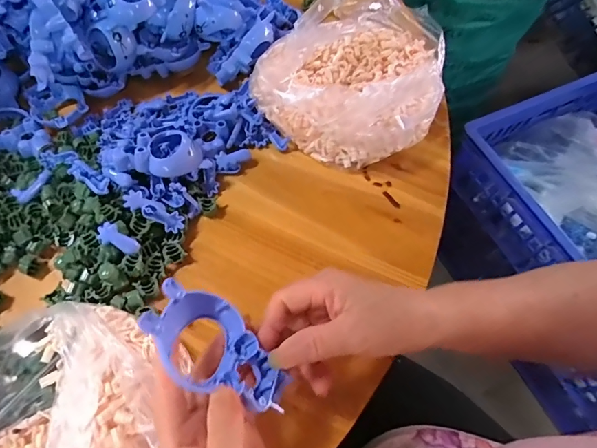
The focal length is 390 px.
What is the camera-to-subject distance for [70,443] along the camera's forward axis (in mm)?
255

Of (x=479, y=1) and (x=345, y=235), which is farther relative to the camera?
(x=479, y=1)

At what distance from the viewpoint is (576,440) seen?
0.265 m

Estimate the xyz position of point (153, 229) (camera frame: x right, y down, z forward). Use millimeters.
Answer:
(-138, 5, 361)

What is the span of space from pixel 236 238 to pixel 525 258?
2.552 ft

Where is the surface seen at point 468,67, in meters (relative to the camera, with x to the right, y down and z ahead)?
(0.458, -0.430, 1.092)

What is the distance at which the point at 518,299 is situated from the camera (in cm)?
30.5

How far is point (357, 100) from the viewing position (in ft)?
1.251

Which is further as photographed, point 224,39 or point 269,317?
point 224,39

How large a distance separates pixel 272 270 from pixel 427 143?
8.73 inches

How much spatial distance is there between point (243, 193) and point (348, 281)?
0.173 metres

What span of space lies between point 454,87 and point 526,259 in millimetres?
543

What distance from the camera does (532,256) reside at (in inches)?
35.11

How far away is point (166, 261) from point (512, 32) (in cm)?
99.7

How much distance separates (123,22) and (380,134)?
306 mm

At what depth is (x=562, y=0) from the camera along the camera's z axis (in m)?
1.268

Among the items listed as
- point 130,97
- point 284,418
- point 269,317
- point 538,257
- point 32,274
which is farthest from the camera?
point 538,257

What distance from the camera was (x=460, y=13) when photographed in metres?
0.920

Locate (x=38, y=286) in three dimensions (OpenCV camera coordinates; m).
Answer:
(-0.246, 0.059, 0.353)

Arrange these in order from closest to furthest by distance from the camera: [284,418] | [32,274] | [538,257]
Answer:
[284,418] < [32,274] < [538,257]

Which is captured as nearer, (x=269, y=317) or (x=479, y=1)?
(x=269, y=317)

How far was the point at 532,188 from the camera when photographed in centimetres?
96.5

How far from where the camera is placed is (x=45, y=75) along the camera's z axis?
1.254 ft
